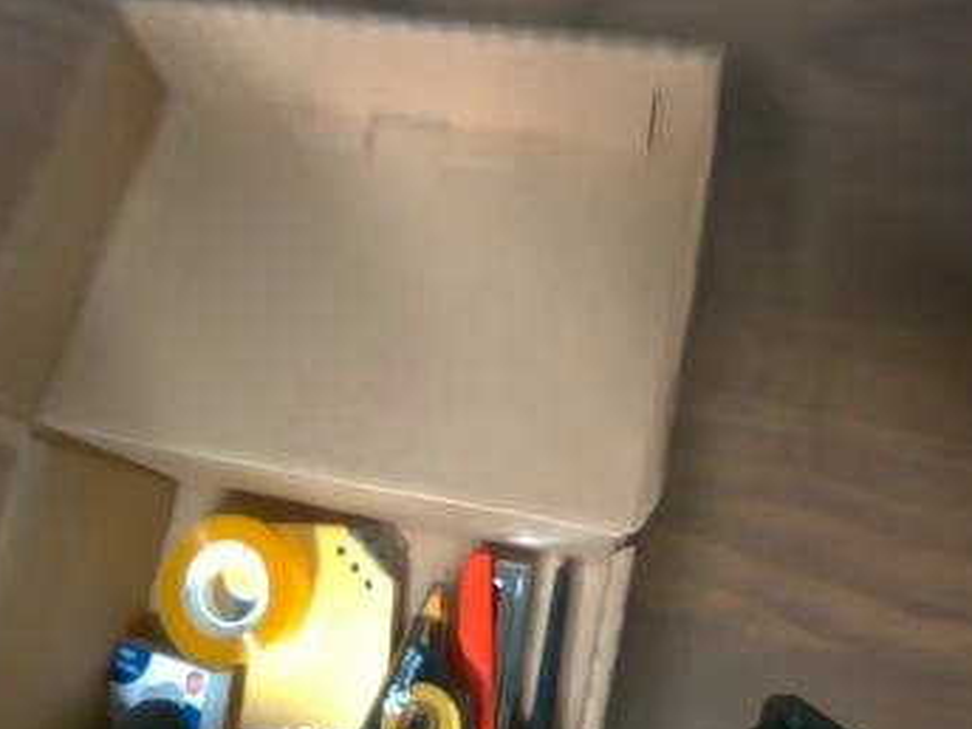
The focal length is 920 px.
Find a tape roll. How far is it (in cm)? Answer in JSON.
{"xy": [233, 594], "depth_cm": 35.0}
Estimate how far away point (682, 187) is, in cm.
28.4
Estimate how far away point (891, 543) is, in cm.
34.2
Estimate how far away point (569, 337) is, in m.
0.279
